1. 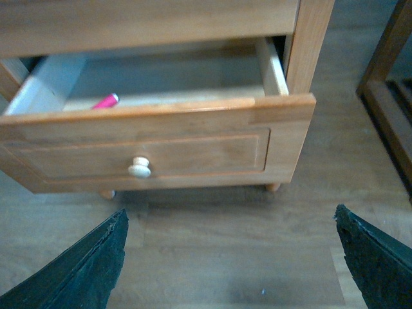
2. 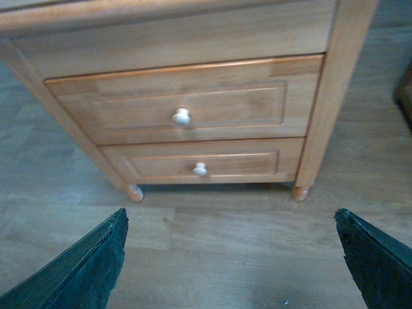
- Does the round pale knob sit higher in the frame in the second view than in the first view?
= yes
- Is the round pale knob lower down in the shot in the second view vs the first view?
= no
